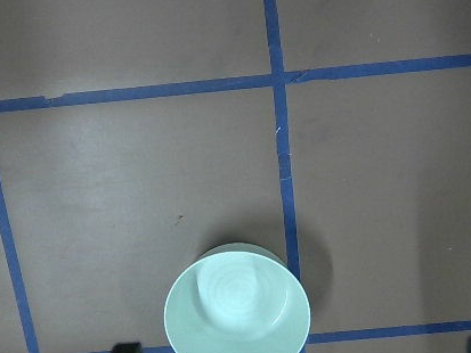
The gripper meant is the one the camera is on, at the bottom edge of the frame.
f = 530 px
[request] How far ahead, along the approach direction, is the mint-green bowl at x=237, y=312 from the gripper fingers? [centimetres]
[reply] 30.6 centimetres.
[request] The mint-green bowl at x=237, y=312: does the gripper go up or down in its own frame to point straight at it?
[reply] Down.
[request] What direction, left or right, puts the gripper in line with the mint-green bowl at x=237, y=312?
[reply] Left.
